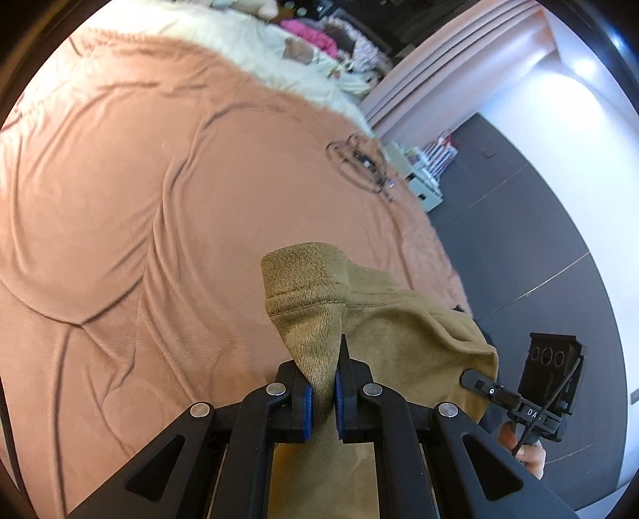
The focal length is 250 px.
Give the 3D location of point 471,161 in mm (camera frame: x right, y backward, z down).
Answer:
(1032, -1330, -783)

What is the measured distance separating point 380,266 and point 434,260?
297 millimetres

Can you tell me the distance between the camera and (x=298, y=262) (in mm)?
107

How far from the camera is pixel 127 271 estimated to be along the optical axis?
18.2 cm

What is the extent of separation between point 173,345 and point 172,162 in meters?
0.253

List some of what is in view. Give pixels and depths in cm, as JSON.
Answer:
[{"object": "olive garment", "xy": [399, 339], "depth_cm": 15.0}, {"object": "bed", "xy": [159, 199], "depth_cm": 23.9}]

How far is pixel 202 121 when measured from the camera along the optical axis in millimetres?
353

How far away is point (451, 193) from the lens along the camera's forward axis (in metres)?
1.460

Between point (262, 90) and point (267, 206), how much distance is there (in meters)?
0.470

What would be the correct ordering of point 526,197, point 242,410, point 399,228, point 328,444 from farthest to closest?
point 526,197, point 399,228, point 328,444, point 242,410

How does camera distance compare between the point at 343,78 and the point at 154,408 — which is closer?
the point at 154,408

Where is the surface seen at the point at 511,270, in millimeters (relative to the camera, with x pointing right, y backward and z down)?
(1104, -1122, -29)

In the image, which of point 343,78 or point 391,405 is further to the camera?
point 343,78

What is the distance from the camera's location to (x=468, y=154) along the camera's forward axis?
52.97 inches

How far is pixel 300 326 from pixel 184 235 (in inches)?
8.40

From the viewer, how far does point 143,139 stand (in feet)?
0.839

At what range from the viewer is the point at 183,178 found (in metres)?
0.276

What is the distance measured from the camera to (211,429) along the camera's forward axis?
2.22 inches
